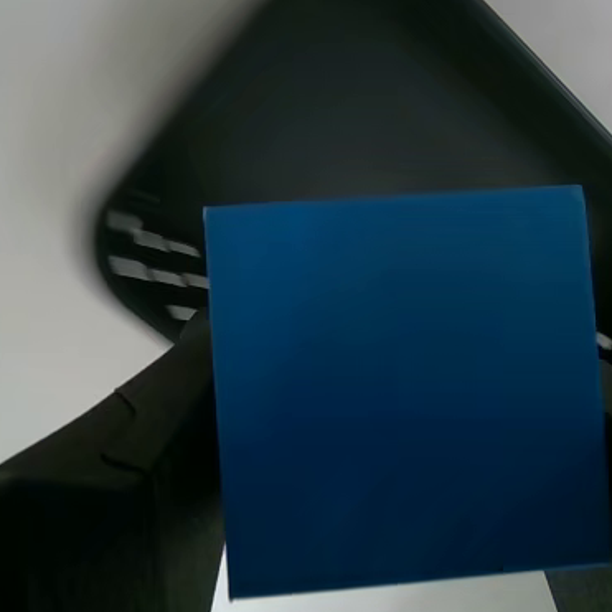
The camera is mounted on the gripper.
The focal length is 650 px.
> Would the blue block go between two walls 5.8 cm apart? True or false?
true
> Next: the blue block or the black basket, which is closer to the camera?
the blue block
